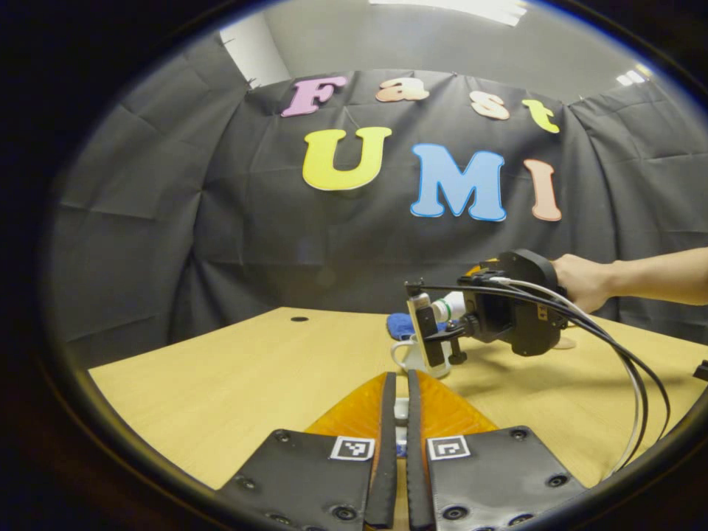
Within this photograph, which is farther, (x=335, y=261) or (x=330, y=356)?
(x=335, y=261)

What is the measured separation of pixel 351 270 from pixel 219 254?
544 mm

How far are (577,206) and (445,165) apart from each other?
63.1 centimetres

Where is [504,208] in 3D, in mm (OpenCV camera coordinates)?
(544, -249, 735)

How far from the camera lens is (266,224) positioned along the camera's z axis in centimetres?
84.9

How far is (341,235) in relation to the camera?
839 mm

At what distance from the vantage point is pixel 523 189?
71.3 centimetres

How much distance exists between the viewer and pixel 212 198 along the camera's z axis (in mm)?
852

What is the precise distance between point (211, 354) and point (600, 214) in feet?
4.941

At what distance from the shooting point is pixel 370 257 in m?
0.831

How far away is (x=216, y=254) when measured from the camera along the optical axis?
850 millimetres

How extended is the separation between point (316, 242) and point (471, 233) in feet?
1.822

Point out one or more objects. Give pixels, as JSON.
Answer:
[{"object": "water bottle", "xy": [450, 306]}]

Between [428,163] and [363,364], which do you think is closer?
[363,364]

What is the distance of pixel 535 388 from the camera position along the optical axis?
0.229 meters

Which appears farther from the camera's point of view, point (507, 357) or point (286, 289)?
point (286, 289)

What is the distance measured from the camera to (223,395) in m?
0.255

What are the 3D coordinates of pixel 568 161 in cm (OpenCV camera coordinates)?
(93.2, -56.6, 64.5)
